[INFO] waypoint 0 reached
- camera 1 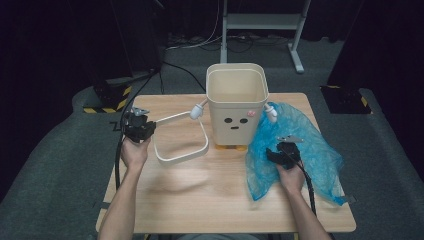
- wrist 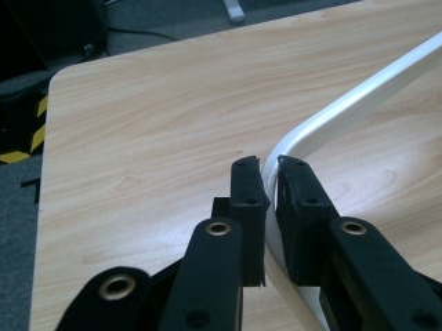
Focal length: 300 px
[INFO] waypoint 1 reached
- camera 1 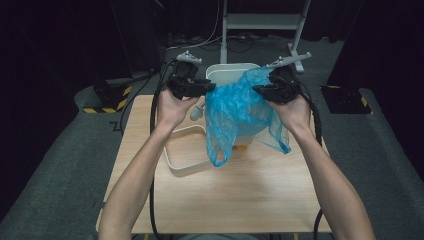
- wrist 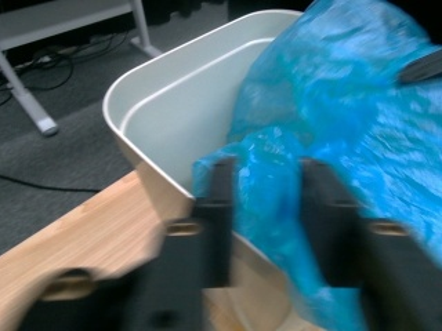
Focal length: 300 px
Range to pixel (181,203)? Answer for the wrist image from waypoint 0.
About 24.8 cm.
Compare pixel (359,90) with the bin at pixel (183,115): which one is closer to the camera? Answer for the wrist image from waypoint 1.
Pixel (359,90) is nearer.
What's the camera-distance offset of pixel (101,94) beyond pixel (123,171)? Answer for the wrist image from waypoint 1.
Something like 33.9 cm.
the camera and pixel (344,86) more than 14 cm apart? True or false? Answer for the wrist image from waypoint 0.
true
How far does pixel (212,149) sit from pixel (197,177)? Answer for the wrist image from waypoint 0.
Looks like 3.0 cm.
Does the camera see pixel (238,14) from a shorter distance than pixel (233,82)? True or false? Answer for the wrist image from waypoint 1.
false
